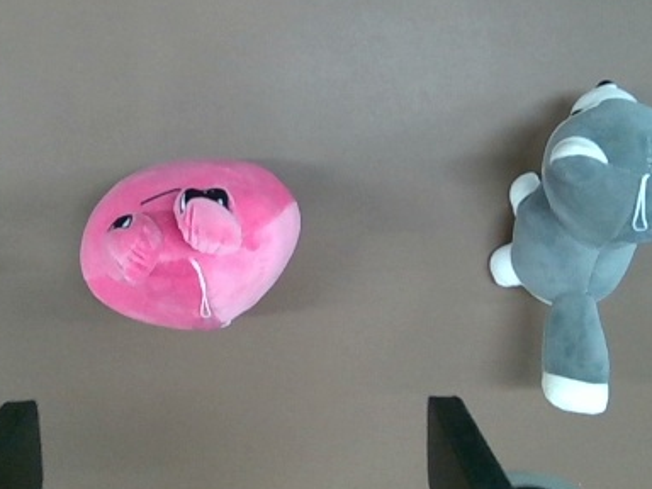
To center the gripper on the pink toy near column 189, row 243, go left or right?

Left.

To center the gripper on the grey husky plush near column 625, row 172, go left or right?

Right.

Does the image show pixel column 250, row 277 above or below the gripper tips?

Above.

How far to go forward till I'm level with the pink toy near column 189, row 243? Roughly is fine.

31 cm.

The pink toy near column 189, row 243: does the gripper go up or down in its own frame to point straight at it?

Down.

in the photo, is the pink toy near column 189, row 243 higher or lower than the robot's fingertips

Higher.

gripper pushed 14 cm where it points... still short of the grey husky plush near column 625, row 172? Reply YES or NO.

YES.

